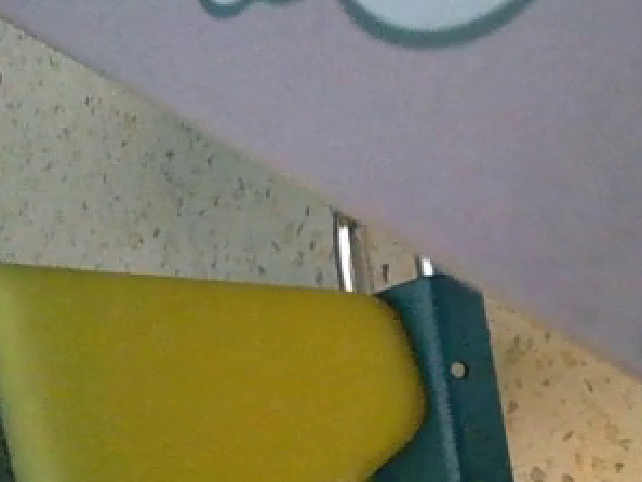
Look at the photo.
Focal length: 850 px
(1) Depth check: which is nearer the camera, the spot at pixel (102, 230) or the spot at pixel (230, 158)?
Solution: the spot at pixel (230, 158)
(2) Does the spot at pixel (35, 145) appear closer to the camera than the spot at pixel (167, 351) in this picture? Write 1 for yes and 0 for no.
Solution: 0
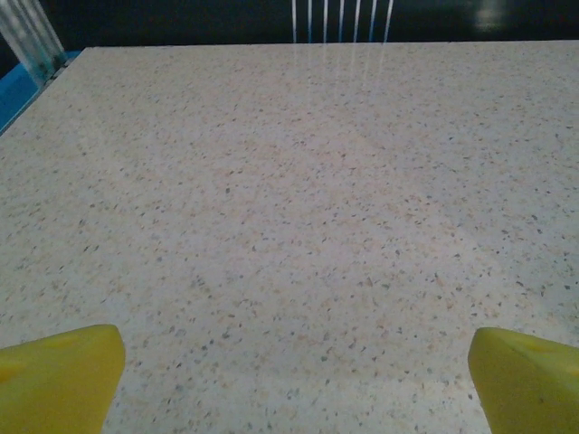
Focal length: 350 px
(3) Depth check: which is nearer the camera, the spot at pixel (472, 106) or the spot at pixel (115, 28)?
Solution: the spot at pixel (472, 106)
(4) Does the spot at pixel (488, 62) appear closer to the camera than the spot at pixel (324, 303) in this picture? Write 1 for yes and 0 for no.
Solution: 0
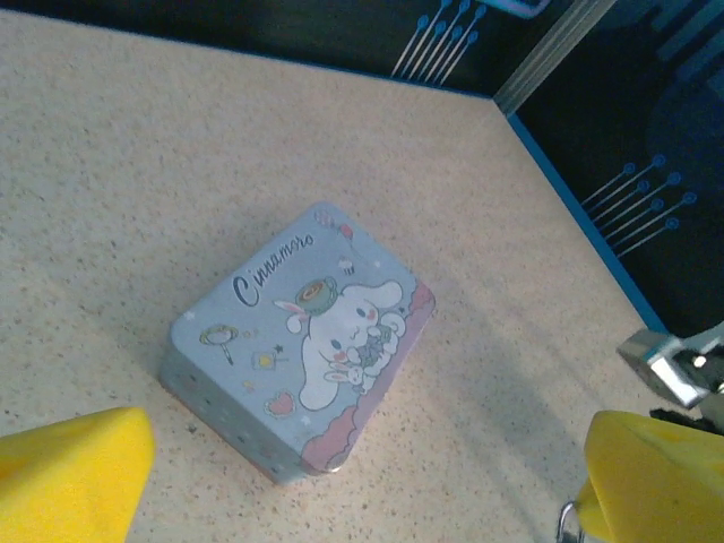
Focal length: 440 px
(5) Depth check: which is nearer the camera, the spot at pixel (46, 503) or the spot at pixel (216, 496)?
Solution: the spot at pixel (46, 503)
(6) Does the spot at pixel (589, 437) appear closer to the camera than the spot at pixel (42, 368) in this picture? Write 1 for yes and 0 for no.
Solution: 1
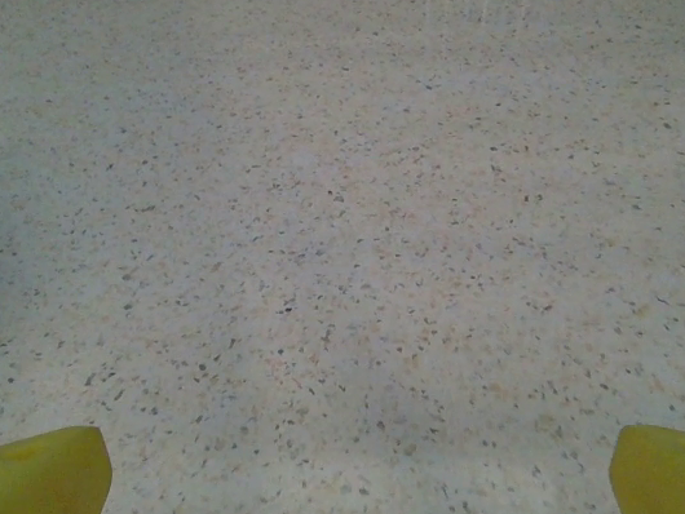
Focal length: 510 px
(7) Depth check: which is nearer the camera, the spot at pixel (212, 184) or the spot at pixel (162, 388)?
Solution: the spot at pixel (162, 388)
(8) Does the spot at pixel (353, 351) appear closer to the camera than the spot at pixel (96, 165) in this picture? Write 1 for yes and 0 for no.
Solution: 1
